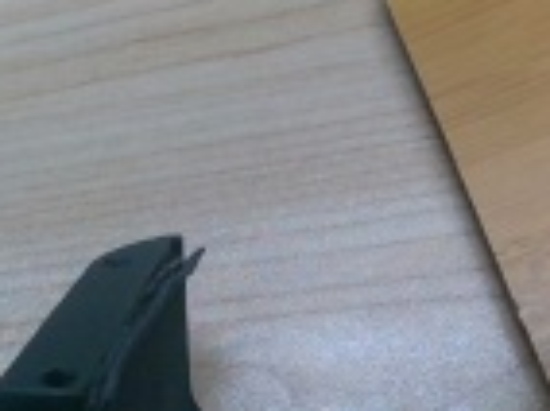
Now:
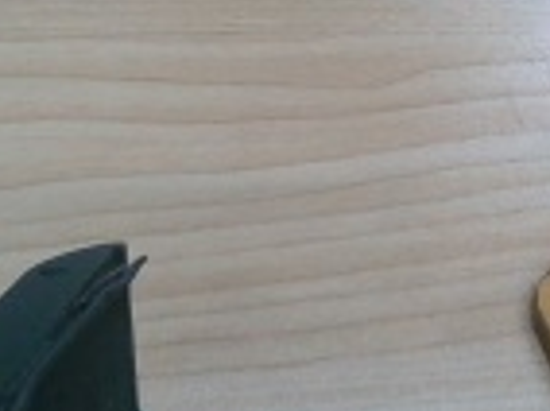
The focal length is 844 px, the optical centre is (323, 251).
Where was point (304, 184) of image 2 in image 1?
out of view
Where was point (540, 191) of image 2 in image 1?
out of view
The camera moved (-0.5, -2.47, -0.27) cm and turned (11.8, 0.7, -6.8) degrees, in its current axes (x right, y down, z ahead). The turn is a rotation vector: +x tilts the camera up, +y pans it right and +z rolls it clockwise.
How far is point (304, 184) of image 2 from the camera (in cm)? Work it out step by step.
Match in image 1: out of view, so can't triangulate
Depth ≈ 16.9 cm
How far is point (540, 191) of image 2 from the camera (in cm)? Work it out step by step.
Match in image 1: out of view, so can't triangulate
Depth ≈ 17.6 cm
